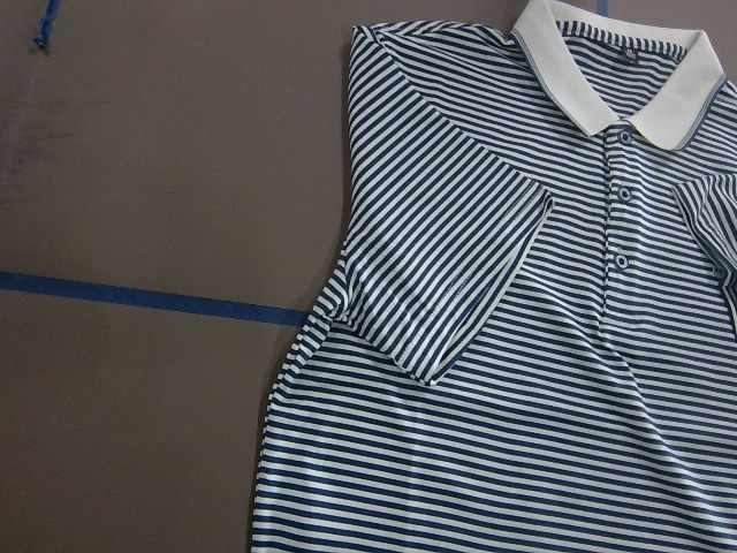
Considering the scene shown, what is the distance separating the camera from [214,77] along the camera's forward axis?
354 mm

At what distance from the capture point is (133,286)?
0.310 metres

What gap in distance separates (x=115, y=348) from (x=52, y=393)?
0.039 meters

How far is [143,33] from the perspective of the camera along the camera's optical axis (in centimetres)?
35.2

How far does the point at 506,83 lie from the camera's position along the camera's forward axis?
1.324 ft

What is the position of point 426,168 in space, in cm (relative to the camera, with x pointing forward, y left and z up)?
(36.3, -3.9, 7.5)

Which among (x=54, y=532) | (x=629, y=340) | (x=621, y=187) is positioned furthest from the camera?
(x=621, y=187)

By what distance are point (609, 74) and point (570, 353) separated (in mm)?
236

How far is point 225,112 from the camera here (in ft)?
1.147

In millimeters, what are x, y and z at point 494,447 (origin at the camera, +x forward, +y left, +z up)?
(325, -76, -102)

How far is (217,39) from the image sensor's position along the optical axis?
361mm

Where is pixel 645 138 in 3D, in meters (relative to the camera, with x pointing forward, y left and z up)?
(0.409, -0.211, 0.108)

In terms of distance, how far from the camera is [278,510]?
0.294 m

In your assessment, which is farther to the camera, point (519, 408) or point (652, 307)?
point (652, 307)

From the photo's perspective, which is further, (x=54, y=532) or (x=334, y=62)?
(x=334, y=62)

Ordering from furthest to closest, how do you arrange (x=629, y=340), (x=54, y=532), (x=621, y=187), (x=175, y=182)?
1. (x=621, y=187)
2. (x=629, y=340)
3. (x=175, y=182)
4. (x=54, y=532)

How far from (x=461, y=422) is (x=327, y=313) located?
104 mm

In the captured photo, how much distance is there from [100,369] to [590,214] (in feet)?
1.090

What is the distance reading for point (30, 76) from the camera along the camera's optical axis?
0.329 meters

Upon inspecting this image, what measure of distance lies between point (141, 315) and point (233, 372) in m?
0.062

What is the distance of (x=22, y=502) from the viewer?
0.272 m

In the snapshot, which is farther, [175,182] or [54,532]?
[175,182]

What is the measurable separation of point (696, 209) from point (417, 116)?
0.222 metres
